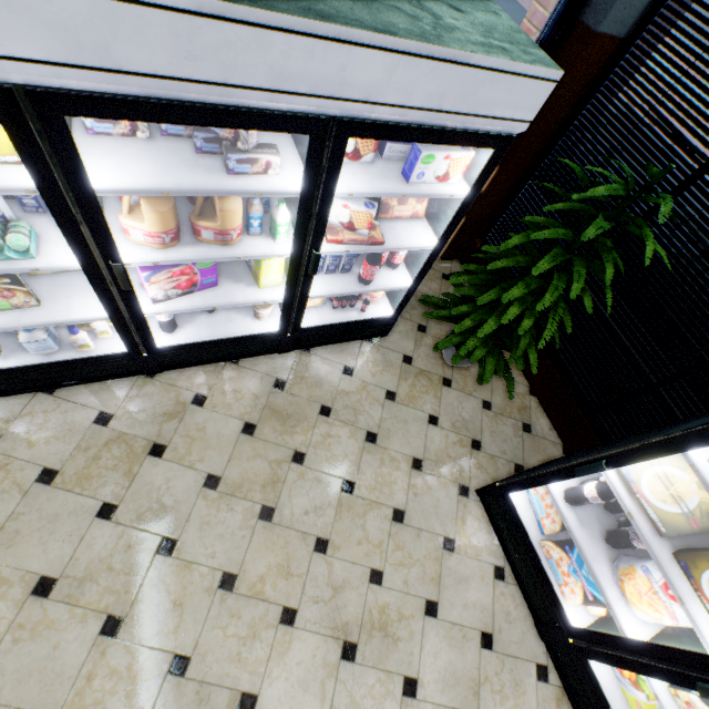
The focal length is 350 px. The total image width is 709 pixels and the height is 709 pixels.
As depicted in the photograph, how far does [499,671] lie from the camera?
7.87 ft

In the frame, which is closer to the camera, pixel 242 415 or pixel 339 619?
pixel 339 619

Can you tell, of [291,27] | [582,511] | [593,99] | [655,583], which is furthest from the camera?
[593,99]

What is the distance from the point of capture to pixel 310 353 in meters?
3.19

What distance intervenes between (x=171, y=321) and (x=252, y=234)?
930 mm

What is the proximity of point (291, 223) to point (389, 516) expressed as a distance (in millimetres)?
2211

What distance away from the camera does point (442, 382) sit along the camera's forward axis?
3426 mm

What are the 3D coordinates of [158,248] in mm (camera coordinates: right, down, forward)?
(-1035, -560, 1877)

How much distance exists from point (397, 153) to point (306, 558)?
2.66 metres

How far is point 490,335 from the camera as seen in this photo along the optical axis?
2.69m

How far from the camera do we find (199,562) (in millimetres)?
2252

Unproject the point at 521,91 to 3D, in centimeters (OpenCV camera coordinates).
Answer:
(75, -118, 159)

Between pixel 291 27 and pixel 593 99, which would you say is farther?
pixel 593 99

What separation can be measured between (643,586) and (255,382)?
9.34ft

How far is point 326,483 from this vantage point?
2.69 metres

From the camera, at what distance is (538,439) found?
11.2 ft

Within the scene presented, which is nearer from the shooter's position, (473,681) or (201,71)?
(201,71)

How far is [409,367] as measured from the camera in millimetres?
3408

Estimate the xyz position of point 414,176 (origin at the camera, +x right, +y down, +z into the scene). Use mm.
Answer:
(341, -1004, 2002)

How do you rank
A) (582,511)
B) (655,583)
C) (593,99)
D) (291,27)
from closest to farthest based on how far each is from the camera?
(291,27)
(655,583)
(582,511)
(593,99)

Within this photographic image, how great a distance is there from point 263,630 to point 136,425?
1.59 m

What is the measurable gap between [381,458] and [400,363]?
93cm

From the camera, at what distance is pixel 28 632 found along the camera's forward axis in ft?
6.26
